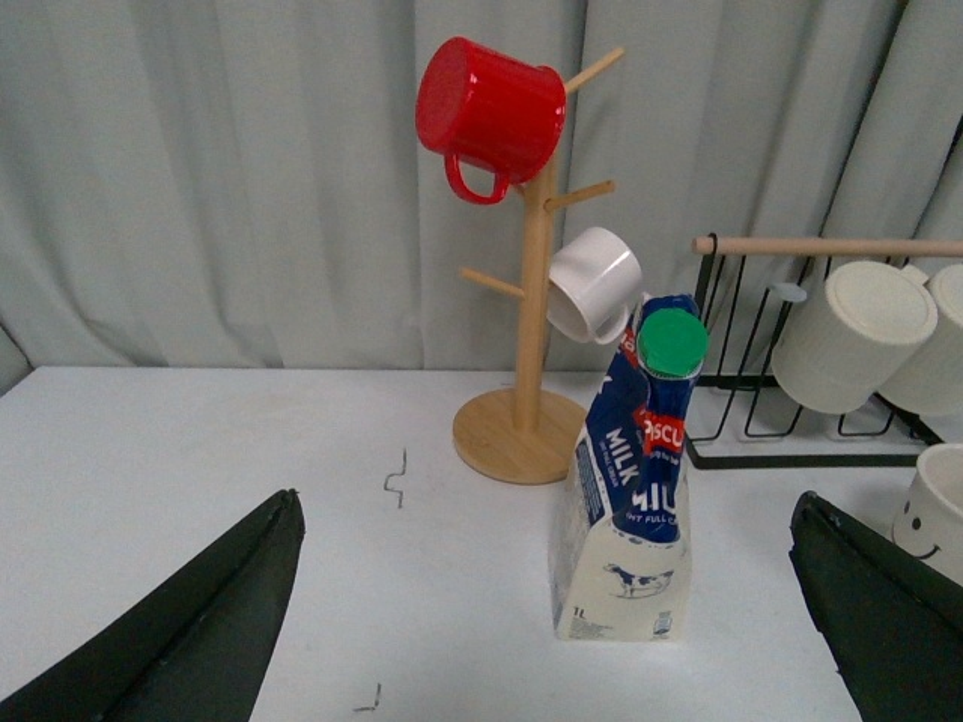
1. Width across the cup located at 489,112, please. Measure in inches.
The cup located at 489,112 has a width of 3.5 in.
